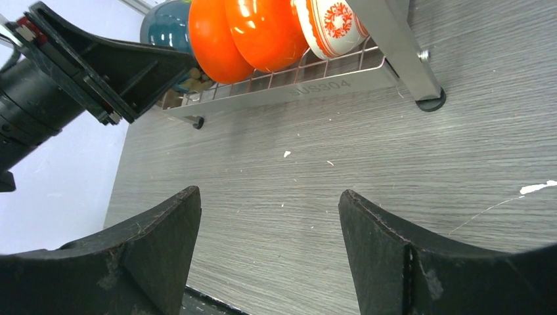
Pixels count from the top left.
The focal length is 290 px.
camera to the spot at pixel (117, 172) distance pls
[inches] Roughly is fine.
29in
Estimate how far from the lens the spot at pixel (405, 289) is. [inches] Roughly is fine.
3in
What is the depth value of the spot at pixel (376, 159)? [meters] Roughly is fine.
0.27m
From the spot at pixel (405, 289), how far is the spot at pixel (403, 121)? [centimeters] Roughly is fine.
22cm
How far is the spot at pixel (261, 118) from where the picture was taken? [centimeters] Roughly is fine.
40cm
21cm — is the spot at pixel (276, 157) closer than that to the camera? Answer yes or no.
no
